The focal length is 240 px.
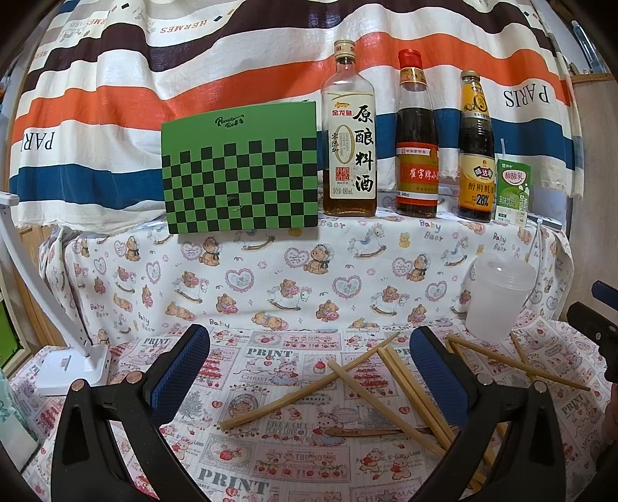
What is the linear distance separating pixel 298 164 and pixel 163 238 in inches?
7.67

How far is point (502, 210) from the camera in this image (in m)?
0.293

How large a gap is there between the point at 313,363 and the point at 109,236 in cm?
34.3

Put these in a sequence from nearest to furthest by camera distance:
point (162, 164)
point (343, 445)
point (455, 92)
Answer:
point (343, 445) → point (162, 164) → point (455, 92)

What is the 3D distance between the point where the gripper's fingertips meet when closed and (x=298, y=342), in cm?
16.8

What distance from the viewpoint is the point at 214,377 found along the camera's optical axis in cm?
21.6

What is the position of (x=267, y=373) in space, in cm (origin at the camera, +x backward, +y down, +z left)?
(-23.0, 12.3, 4.2)

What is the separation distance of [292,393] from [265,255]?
0.504 feet

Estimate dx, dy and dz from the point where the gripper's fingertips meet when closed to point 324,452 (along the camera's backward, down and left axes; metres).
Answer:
(-0.007, 0.116, -0.013)

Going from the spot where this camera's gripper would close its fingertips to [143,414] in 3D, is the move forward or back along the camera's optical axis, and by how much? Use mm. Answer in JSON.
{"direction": "back", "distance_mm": 86}

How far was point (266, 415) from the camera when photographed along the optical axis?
17.5 cm

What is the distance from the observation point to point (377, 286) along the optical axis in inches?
11.47

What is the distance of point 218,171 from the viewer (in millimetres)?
219

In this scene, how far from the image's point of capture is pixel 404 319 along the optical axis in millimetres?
308

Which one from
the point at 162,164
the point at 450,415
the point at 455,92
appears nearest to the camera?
the point at 450,415

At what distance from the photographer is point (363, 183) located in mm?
276

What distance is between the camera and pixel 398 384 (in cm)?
20.5

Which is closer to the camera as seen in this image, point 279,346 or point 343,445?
point 343,445

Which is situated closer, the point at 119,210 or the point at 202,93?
the point at 202,93

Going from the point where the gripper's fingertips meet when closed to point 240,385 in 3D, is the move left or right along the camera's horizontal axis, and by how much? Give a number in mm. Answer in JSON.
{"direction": "left", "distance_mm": 68}

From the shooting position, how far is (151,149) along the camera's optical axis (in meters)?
0.261

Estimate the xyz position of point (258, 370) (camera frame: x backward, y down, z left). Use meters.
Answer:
(-0.233, 0.122, 0.053)

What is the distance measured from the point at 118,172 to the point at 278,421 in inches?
14.67

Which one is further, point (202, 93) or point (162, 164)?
point (202, 93)

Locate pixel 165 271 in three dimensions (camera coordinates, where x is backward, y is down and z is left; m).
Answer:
(-0.274, 0.018, 0.189)

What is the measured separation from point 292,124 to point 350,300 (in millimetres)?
216

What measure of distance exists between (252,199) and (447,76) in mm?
346
